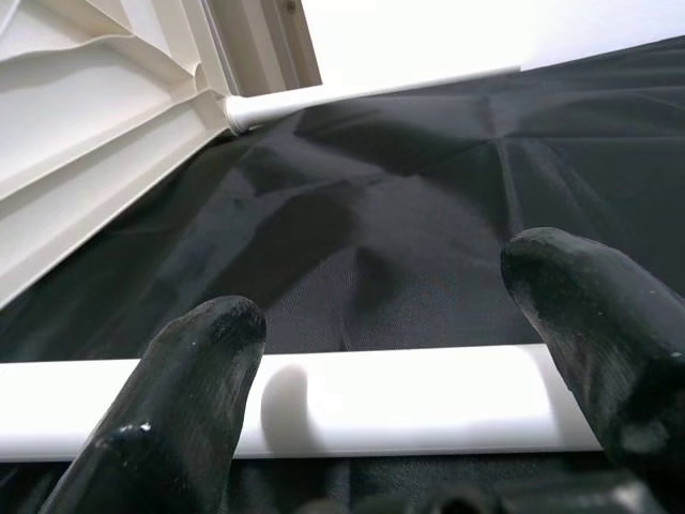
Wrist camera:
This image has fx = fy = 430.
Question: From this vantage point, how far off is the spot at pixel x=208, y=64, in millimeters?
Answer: approx. 498 mm

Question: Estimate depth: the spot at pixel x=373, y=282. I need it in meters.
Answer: approx. 0.218 m

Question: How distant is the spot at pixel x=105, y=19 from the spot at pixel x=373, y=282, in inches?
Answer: approx. 13.6 in

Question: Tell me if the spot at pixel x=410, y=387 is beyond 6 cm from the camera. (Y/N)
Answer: Y

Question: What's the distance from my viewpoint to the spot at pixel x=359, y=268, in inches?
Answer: approx. 9.0 in

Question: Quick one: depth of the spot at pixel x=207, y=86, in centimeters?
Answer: approx. 49.8 cm

